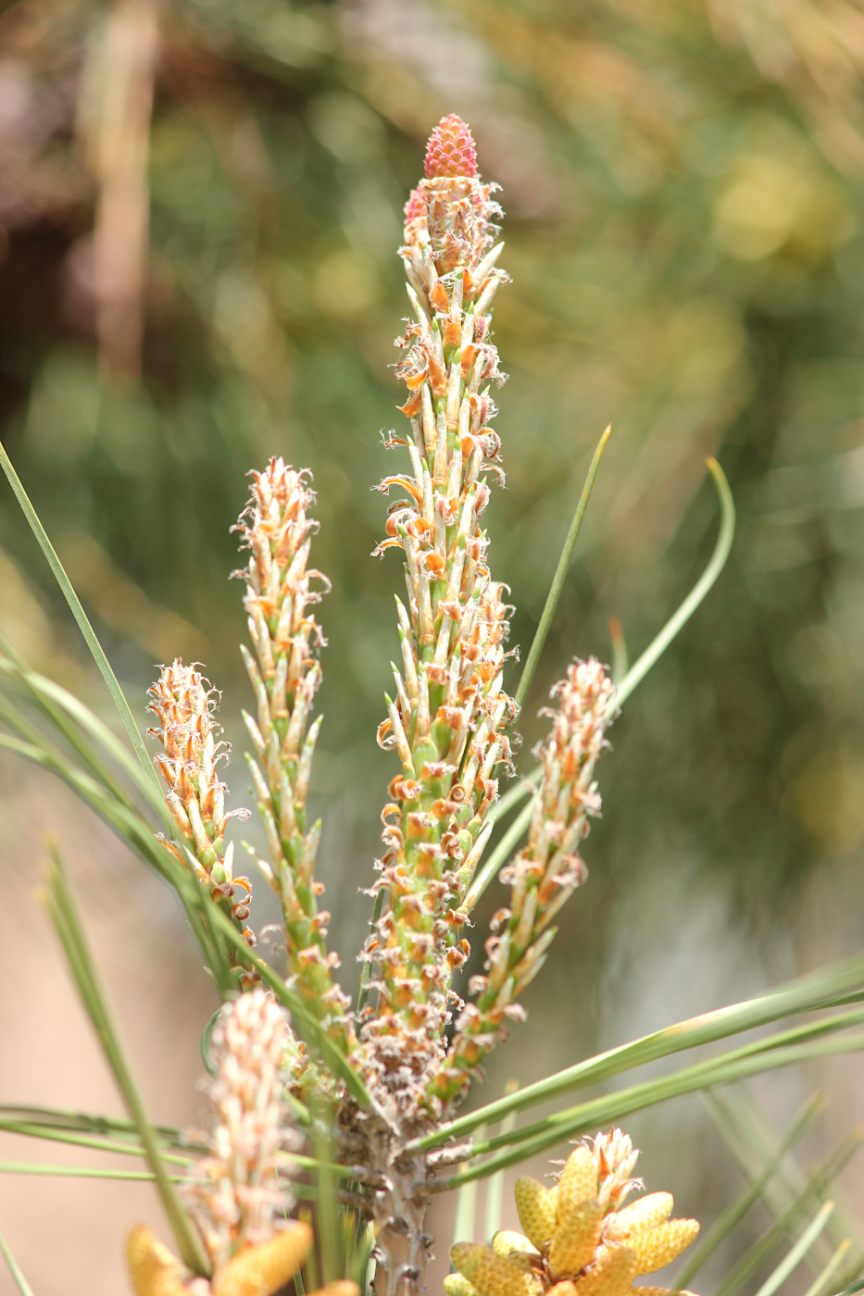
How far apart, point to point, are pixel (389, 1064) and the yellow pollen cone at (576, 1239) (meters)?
0.041
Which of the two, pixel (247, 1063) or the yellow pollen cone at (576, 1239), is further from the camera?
yellow pollen cone at (576, 1239)
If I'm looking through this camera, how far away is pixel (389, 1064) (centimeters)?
20.6
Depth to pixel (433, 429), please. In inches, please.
8.7
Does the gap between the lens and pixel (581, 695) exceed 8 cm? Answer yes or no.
Yes.
